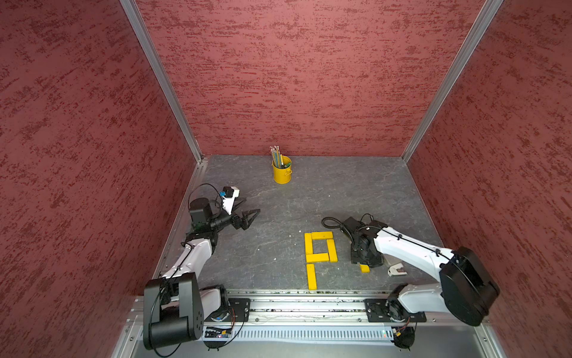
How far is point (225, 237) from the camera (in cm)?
92.4
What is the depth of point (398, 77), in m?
0.913
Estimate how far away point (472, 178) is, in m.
0.807
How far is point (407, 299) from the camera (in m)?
0.619
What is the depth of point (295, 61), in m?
0.855
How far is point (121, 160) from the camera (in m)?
0.706
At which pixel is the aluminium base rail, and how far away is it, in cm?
(333, 312), 76.5 cm
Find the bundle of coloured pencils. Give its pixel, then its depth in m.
(276, 157), 1.039 m
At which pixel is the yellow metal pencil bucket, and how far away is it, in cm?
(281, 175), 105.9 cm
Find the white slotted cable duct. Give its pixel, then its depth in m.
(207, 332), 0.737 m
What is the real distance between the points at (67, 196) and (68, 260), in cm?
16.0
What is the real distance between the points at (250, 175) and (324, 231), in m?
0.490
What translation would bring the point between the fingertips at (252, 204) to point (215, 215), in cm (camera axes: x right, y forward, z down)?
-10.8, -9.1, 2.4
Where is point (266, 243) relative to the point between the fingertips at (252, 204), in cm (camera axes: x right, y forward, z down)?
4.2, 8.7, 17.4
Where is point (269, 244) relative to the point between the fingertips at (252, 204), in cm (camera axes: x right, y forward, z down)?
5.7, 8.7, 17.9
